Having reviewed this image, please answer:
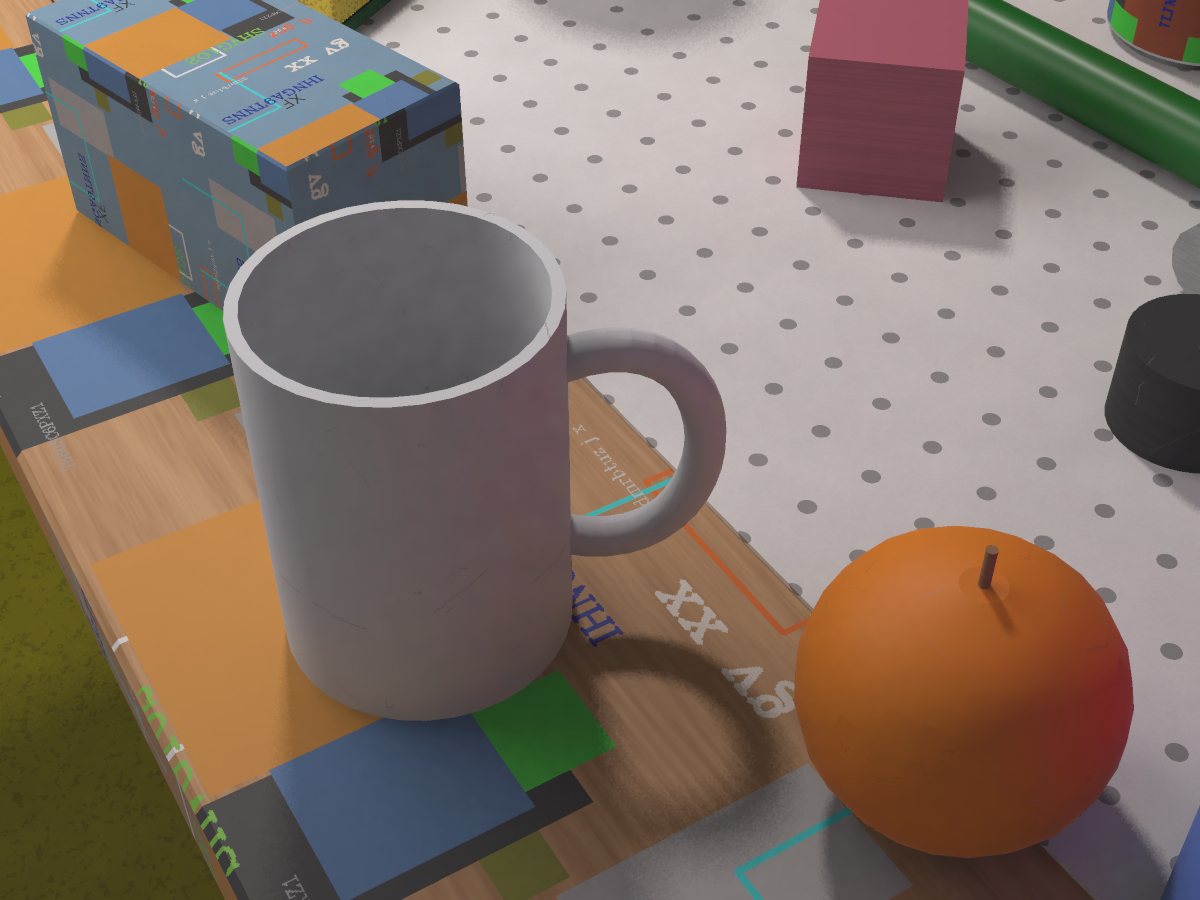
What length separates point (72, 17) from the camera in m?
0.490

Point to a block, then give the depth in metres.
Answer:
[883, 97], 0.520 metres

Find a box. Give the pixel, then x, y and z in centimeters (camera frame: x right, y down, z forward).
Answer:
(236, 124), at (-10.0, -9.0, 44.4)

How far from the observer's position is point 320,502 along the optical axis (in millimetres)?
339

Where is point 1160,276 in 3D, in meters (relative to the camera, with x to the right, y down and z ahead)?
(0.178, -0.055, 0.511)

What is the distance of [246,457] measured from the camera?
1.482 ft

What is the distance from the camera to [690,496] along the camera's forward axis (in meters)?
0.382

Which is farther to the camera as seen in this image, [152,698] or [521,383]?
[152,698]

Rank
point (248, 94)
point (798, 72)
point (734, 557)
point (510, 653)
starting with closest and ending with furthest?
point (510, 653)
point (734, 557)
point (248, 94)
point (798, 72)

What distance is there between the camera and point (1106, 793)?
1.201 feet

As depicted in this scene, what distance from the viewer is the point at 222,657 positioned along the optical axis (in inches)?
15.67

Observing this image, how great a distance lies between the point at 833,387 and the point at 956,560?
14.6cm

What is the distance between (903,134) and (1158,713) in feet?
0.731

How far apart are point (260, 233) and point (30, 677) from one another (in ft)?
3.687

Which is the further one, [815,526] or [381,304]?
[815,526]

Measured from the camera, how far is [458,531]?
344 millimetres

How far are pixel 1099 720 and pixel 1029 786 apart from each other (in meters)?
0.020

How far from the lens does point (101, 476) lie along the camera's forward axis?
0.446 meters

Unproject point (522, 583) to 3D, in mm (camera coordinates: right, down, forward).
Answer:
(-18, 30, 367)
